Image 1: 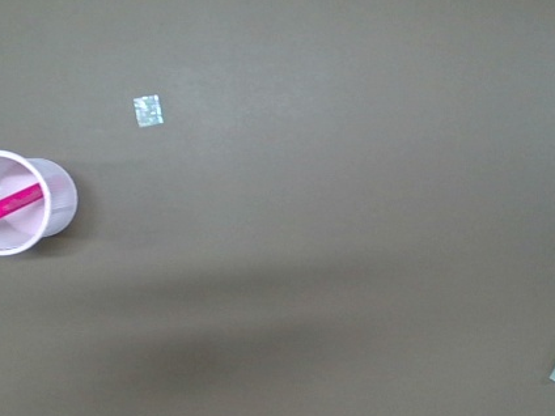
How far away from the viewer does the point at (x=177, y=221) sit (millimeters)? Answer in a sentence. From the look of it, the point at (x=177, y=221) is 526 mm from the camera.
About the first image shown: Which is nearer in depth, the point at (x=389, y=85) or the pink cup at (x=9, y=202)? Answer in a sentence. Comparing the point at (x=389, y=85) with the pink cup at (x=9, y=202), the nearer to the camera is the pink cup at (x=9, y=202).
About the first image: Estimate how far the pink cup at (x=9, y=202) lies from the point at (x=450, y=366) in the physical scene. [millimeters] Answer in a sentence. The Euclidean distance from the point at (x=450, y=366) to the pink cup at (x=9, y=202) measures 492 mm.
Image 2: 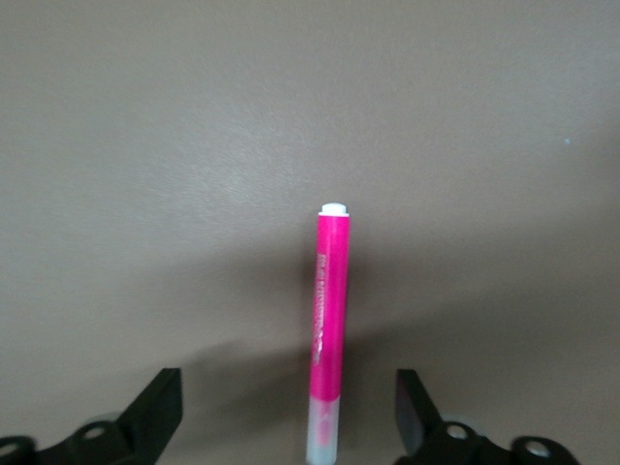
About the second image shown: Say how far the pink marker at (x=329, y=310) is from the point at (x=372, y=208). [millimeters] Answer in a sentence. The 3D distance between the pink marker at (x=329, y=310) and the point at (x=372, y=208) comes to 55 mm.
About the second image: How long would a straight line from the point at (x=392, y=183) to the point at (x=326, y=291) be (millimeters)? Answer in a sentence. The direct distance between the point at (x=392, y=183) and the point at (x=326, y=291) works out to 64 mm.
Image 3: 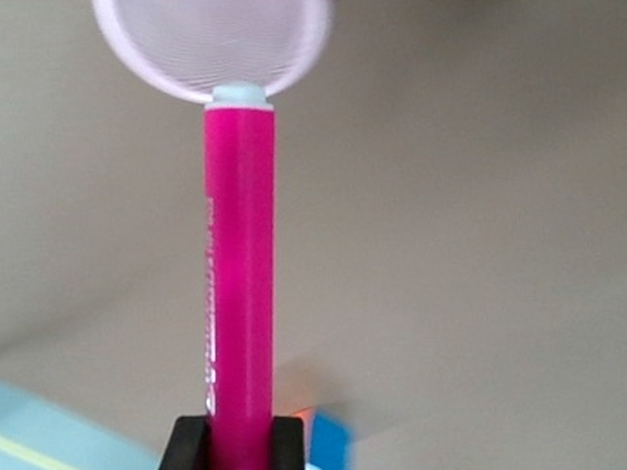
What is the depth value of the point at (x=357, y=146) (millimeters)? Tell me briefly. The point at (x=357, y=146) sits 416 mm from the camera.
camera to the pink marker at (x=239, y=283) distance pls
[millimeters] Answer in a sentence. The picture puts the pink marker at (x=239, y=283) at a depth of 141 mm.
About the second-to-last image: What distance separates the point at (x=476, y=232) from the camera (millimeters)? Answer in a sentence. In camera coordinates, the point at (x=476, y=232) has a depth of 193 mm.
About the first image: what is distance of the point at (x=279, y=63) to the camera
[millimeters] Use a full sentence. The distance from the camera to the point at (x=279, y=63) comes out to 528 mm.
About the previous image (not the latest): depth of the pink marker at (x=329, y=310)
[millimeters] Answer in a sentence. The range from the camera to the pink marker at (x=329, y=310) is 176 mm.
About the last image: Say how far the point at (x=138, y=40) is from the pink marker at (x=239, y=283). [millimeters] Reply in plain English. Straight-line distance, the point at (x=138, y=40) to the pink marker at (x=239, y=283): 167 mm.
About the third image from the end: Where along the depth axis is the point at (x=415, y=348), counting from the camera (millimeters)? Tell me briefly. The point at (x=415, y=348) sits 568 mm from the camera.
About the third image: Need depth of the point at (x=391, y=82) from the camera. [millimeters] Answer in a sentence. Measured from the camera, the point at (x=391, y=82) is 381 mm away.
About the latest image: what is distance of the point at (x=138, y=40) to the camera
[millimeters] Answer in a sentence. The picture puts the point at (x=138, y=40) at a depth of 269 mm.
